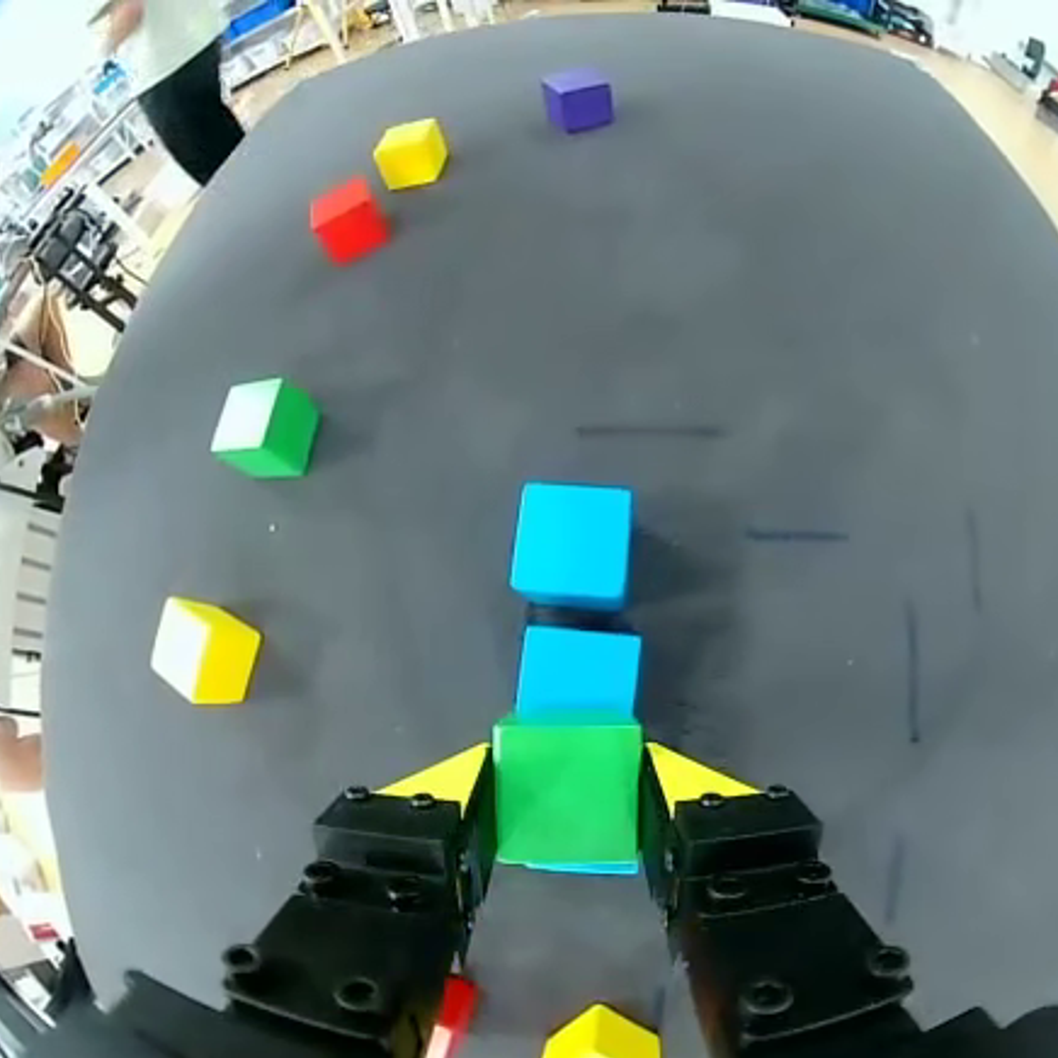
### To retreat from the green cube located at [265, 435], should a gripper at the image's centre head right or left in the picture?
Right.

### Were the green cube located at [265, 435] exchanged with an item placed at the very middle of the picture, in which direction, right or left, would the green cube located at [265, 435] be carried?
Right.

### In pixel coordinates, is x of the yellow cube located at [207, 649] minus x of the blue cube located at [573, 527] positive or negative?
Negative.

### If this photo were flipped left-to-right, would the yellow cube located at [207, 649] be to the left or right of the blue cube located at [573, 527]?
Right.

